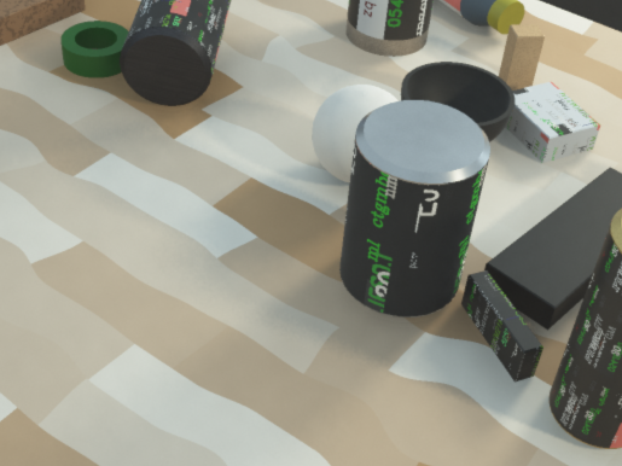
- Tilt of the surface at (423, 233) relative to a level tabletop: 90°
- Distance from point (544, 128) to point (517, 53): 0.081 meters
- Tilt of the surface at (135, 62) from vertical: 0°
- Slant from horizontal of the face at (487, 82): 82°
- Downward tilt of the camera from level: 42°
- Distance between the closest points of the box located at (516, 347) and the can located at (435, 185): 0.005 meters
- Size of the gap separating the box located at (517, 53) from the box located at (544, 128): 0.021 meters
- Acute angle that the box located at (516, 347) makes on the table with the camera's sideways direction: 68°
